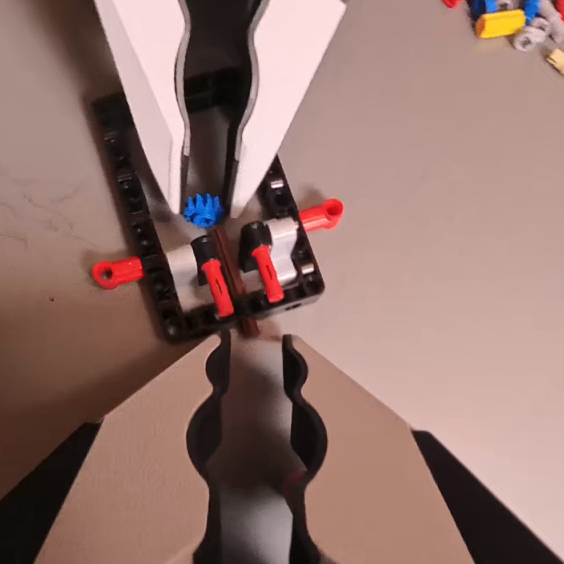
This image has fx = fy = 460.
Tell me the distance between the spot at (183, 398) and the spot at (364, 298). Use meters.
0.089 m.
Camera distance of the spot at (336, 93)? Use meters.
0.196 m.
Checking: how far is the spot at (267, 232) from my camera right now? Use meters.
0.147 m.
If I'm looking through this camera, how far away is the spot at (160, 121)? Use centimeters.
14.1 cm.
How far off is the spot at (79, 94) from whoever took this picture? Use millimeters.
180 mm.
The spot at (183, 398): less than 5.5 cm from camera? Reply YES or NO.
NO.
